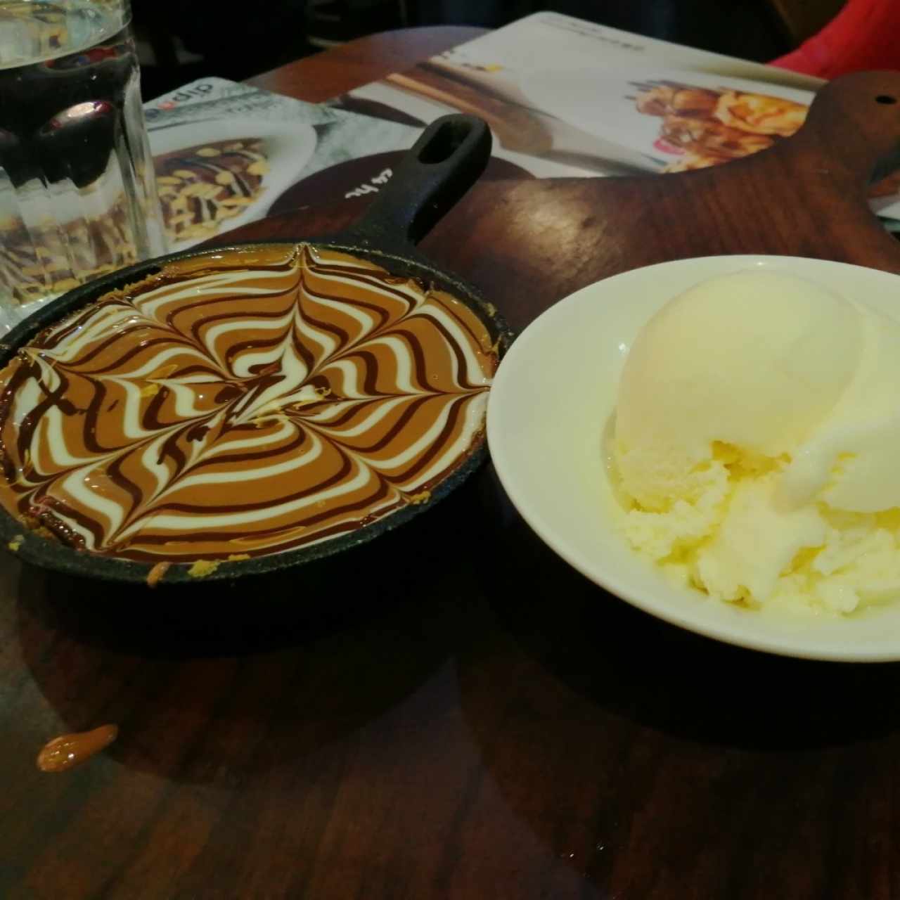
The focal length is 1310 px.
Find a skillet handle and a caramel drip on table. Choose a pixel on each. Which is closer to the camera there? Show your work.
Skillet handle: at (427, 183), depth ≈ 42.8 cm
Caramel drip on table: at (74, 748), depth ≈ 31.8 cm
Compare the depths: 31.8 < 42.8
Answer: caramel drip on table
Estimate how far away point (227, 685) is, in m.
0.328
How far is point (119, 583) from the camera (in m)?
0.312
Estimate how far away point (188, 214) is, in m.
0.545
